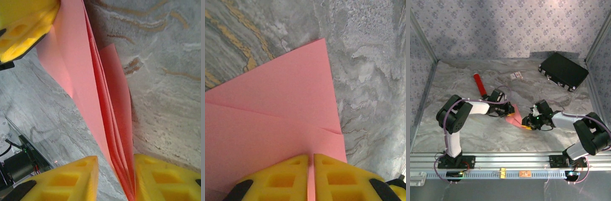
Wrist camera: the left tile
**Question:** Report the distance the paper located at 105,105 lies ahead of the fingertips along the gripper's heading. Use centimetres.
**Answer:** 1.7

